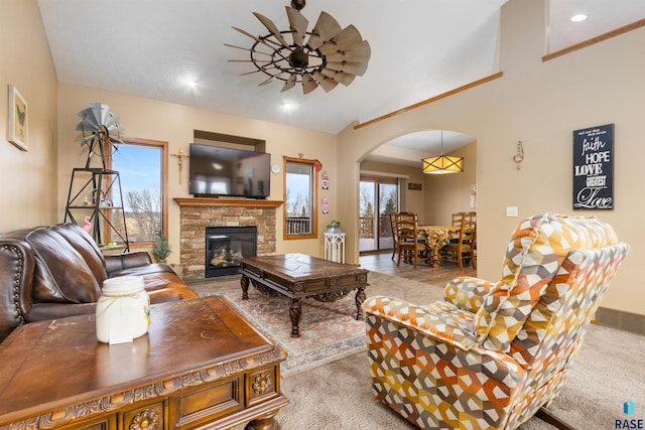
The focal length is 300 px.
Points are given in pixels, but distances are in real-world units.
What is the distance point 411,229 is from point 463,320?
4.30 meters

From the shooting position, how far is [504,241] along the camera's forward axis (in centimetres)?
353

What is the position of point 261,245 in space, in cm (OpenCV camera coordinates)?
(-111, 55, 540)

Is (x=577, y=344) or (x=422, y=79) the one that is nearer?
(x=577, y=344)

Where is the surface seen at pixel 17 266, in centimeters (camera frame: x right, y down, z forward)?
(-112, 19, 108)

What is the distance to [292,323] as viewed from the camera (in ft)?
8.43

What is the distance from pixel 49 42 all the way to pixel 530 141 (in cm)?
552

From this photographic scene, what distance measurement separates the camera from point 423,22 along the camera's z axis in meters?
3.59

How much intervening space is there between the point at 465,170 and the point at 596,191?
5.40 metres

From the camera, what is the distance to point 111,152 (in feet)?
13.9

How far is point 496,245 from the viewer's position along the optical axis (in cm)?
361

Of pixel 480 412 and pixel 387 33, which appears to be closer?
pixel 480 412

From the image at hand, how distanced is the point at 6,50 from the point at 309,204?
4.60 metres

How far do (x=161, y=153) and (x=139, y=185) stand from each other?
59 centimetres

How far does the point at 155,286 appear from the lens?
2236mm

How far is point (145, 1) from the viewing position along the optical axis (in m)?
3.04

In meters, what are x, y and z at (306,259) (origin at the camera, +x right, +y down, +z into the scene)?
(-0.19, 0.54, 3.63)

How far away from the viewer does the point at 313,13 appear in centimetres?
336

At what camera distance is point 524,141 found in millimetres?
3367

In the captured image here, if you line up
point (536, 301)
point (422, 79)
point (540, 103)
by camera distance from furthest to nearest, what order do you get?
point (422, 79)
point (540, 103)
point (536, 301)

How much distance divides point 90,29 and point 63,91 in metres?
1.14

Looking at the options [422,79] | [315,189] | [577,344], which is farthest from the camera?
[315,189]

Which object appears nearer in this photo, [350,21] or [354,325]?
[354,325]
